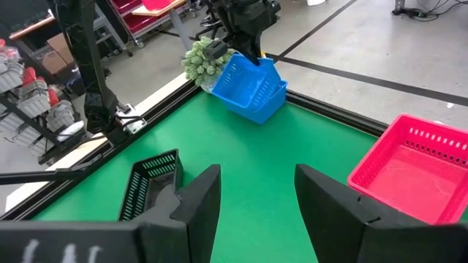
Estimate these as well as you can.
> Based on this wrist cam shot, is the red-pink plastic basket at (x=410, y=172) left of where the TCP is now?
no
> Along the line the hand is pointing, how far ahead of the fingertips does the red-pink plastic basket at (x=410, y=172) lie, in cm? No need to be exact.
22 centimeters from the fingertips.
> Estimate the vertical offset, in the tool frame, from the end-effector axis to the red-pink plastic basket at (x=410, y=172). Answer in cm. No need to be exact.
You'd move 12 centimeters down.
